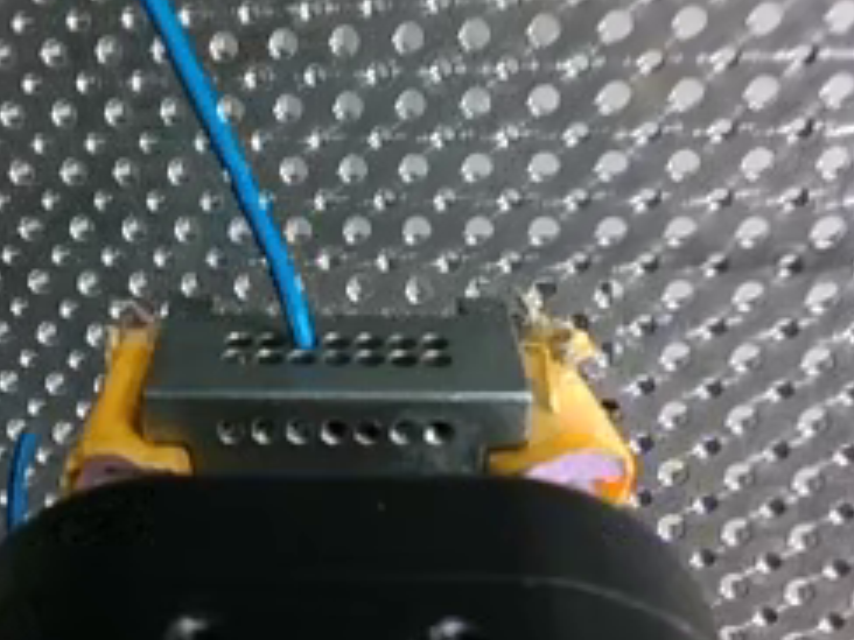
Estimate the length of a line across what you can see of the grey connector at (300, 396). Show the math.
Physical size ≈ 4.2 cm
Endpoints: (144, 401), (529, 390)
Apparent size = √((529 - 144)² + (401 - 390)²) = 385 px
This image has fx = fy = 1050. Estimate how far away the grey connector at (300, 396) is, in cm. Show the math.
Depth = focal length · physical size / apparent size = 1050 · 4.2 / 385 = 11.5 cm
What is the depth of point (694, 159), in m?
0.308
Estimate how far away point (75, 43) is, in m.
0.351
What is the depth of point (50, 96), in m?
0.358
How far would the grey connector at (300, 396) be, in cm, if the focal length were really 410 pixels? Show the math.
Depth = focal length · physical size / apparent size = 410 · 4.2 / 385 = 4.5 cm
